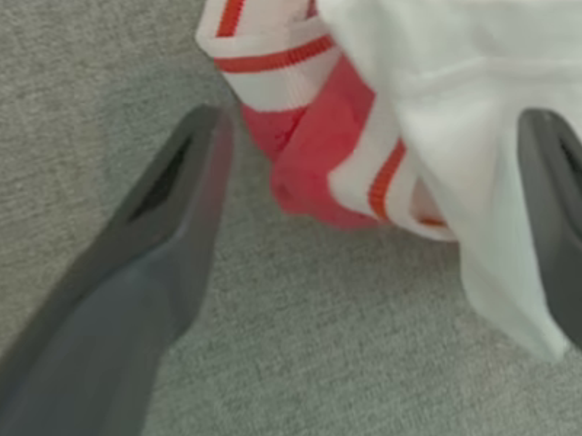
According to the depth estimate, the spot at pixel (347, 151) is 0.13m from the camera.
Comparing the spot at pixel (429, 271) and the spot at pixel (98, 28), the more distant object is the spot at pixel (429, 271).
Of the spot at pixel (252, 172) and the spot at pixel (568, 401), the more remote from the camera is the spot at pixel (568, 401).
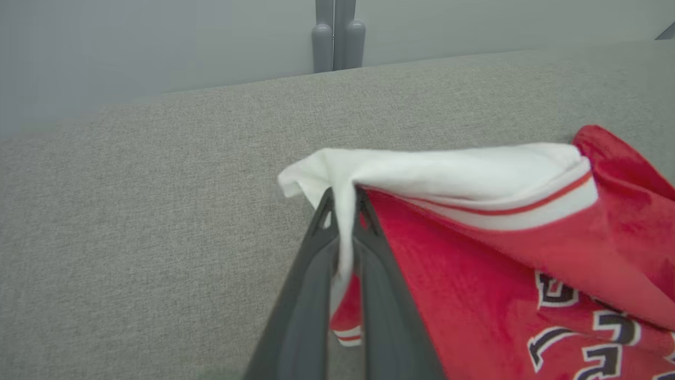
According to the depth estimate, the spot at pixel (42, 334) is 0.15m from the camera.
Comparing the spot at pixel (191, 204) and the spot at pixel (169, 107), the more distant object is the spot at pixel (169, 107).
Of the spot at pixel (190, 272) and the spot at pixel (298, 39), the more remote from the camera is the spot at pixel (298, 39).
